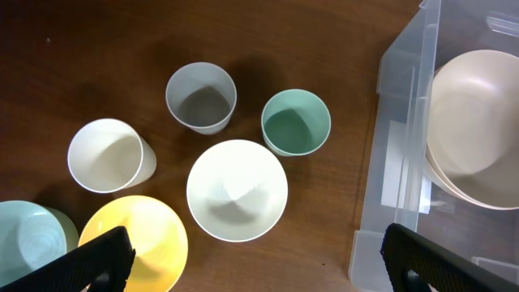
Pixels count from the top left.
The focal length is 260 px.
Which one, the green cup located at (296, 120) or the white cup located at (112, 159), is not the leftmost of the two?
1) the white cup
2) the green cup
2

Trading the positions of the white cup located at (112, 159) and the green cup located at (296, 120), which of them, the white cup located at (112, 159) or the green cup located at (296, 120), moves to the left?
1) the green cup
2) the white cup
1

